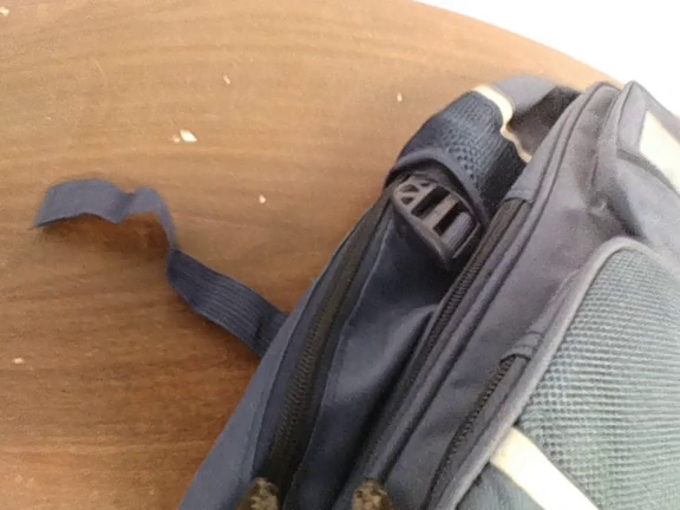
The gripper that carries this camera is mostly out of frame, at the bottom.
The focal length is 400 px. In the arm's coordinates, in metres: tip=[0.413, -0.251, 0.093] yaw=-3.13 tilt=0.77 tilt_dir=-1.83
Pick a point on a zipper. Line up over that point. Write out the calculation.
Zipper: pixel (300, 403)
Going straight down, the gripper lands at: (316, 496)
Error right in the picture ≈ -0.002 m
Error up in the picture ≈ 0.025 m
Picture right, in the arm's axes = (cos(yaw), sin(yaw)) = (cos(-3.13), sin(-3.13)) = (-1.000, -0.012)
Picture up, in the arm's axes = (-sin(yaw), cos(yaw)) = (0.012, -1.000)
Move = error right × picture right + error up × picture up = -0.002 × (-1.000, -0.012) + 0.025 × (0.012, -1.000) = (0.002, -0.025) m
New position = tip + move = (0.413, -0.251) + (0.002, -0.025) = (0.415, -0.276) m
Distance to move = √(0.002² + (-0.025)²) = 0.025 m
Lined up already (within 0.02 m)? 0.025 ≥ 0.02, so no
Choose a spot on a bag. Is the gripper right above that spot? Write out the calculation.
Bag: pixel (534, 450)
Going straight down, the gripper lands at: (316, 496)
Error right in the picture ≈ 0.038 m
Error up in the picture ≈ 0.012 m
Picture right, in the arm's axes = (cos(yaw), sin(yaw)) = (cos(-3.13), sin(-3.13)) = (-1.000, -0.012)
Picture up, in the arm's axes = (-sin(yaw), cos(yaw)) = (0.012, -1.000)
Move = error right × picture right + error up × picture up = 0.038 × (-1.000, -0.012) + 0.012 × (0.012, -1.000) = (-0.038, -0.012) m
New position = tip + move = (0.413, -0.251) + (-0.038, -0.012) = (0.375, -0.263) m
Distance to move = √((-0.038)² + (-0.012)²) = 0.040 m
Lined up (within 0.02 m)? 0.040 ≥ 0.02, so no
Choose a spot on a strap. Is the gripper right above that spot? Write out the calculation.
Strap: pixel (214, 295)
Going straight down, the gripper lands at: (316, 496)
Error right in the picture ≈ -0.029 m
Error up in the picture ≈ 0.072 m
Picture right, in the arm's axes = (cos(yaw), sin(yaw)) = (cos(-3.13), sin(-3.13)) = (-1.000, -0.012)
Picture up, in the arm's axes = (-sin(yaw), cos(yaw)) = (0.012, -1.000)
Move = error right × picture right + error up × picture up = -0.029 × (-1.000, -0.012) + 0.072 × (0.012, -1.000) = (0.030, -0.072) m
New position = tip + move = (0.413, -0.251) + (0.030, -0.072) = (0.443, -0.323) m
Distance to move = √(0.030² + (-0.072)²) = 0.078 m
Lined up (within 0.02 m)? 0.078 ≥ 0.02, so no
